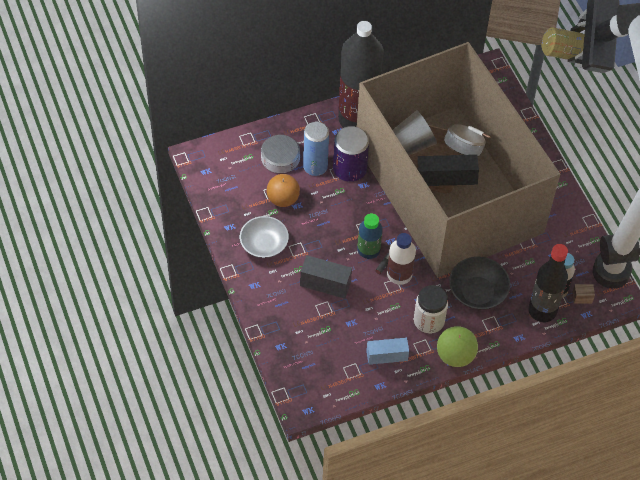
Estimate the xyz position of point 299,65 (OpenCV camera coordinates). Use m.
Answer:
(-0.046, -0.393, 3.423)

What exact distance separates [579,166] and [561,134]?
122 mm

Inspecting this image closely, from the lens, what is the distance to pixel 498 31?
13.440 ft

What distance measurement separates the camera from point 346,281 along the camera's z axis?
3.10 metres

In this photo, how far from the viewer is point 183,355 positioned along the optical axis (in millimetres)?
4064

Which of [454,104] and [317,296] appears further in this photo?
[454,104]

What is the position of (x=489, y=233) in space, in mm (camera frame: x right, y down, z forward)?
(349, -13, 3127)

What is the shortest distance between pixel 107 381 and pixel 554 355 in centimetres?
119.6

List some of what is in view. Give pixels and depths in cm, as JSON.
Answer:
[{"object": "bowl", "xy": [264, 236], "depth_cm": 322.1}]

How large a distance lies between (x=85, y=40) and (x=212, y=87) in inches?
54.46

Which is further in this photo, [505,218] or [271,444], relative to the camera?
[271,444]

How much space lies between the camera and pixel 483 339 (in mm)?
3104

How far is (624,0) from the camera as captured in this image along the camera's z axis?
4448mm

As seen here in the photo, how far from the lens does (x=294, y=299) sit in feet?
10.32

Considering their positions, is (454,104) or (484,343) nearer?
(484,343)

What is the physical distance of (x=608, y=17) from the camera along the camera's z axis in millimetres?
3129

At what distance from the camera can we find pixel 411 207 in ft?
10.39

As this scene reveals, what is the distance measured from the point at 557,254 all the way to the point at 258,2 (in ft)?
2.72
